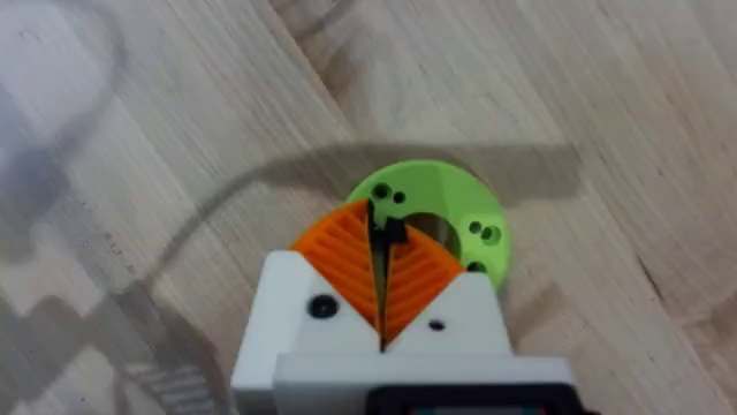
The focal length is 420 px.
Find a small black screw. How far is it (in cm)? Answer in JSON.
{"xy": [324, 306], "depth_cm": 14.2}
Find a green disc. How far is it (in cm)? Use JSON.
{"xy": [418, 186], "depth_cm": 19.6}
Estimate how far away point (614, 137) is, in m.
0.223
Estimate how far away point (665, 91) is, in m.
0.223
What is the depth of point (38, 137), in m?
0.216
